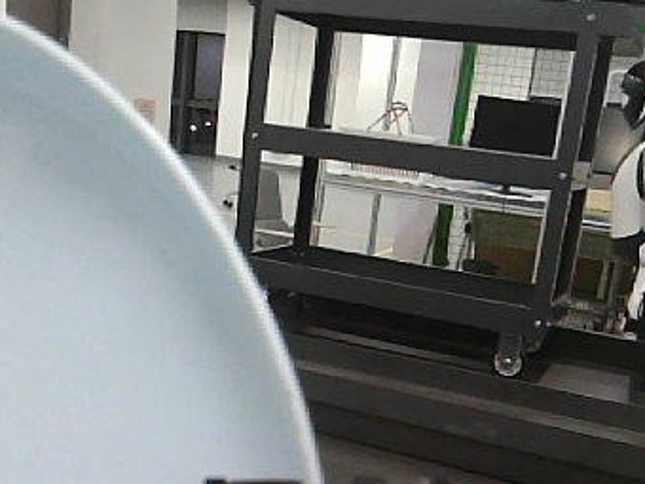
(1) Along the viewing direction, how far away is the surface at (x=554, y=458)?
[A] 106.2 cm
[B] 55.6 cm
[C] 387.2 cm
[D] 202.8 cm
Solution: A
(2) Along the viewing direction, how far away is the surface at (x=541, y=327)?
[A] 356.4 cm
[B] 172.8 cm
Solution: B
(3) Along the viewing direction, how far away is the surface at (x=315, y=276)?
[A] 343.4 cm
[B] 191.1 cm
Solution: B
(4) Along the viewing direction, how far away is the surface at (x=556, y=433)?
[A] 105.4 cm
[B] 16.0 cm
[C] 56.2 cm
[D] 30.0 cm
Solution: A
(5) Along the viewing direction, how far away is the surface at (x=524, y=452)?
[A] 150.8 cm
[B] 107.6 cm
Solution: B
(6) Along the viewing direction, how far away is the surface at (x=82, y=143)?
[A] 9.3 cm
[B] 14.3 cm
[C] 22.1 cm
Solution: B
